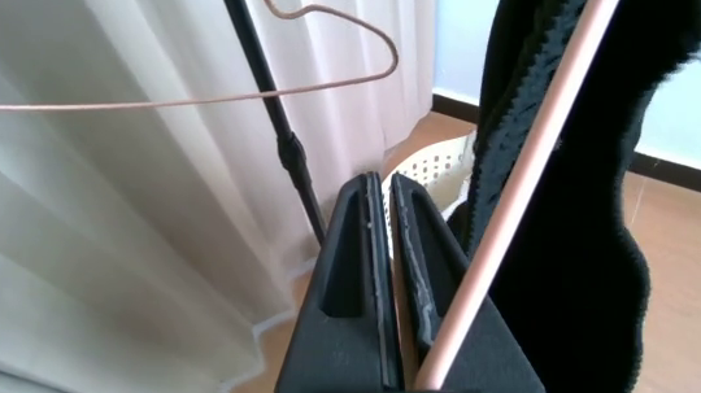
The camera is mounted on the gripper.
Straight-line distance, the surface at <693, 90> to the surface at <144, 341>: 153.6 centimetres.
The surface at <331, 187> and the surface at <96, 52> are 81.0 centimetres apart.
The distance of the surface at <264, 232> from the surface at <323, 179> is about 24.4 centimetres.
Compared with the surface at <144, 341>, the surface at <700, 252> is farther from the lens by 36.8 centimetres.
